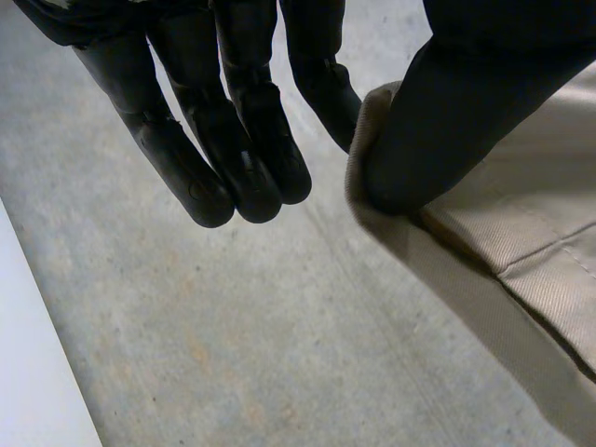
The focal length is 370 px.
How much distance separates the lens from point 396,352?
73.4 cm

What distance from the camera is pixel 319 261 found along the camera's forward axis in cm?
78.1

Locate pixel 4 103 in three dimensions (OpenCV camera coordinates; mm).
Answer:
(-707, -295, 870)

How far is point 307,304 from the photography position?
2.479ft

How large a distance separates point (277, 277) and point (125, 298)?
0.32 meters

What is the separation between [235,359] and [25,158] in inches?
26.15

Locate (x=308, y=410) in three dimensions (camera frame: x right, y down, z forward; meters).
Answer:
(0.019, 0.351, 0.694)

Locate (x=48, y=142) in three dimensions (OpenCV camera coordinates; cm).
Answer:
(-58.4, -19.6, 84.6)

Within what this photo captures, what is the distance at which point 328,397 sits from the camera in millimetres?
702

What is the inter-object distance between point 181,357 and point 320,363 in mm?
276

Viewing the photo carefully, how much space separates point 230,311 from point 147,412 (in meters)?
0.24

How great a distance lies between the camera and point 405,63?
92.3 centimetres

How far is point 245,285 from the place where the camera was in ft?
2.51

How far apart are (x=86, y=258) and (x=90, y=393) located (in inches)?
10.61

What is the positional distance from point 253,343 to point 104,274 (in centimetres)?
34.6

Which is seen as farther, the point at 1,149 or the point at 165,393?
the point at 1,149

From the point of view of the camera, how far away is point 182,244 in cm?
78.8

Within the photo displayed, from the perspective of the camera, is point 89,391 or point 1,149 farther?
point 1,149

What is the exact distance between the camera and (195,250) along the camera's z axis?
0.79 m

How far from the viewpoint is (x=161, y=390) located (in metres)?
0.70
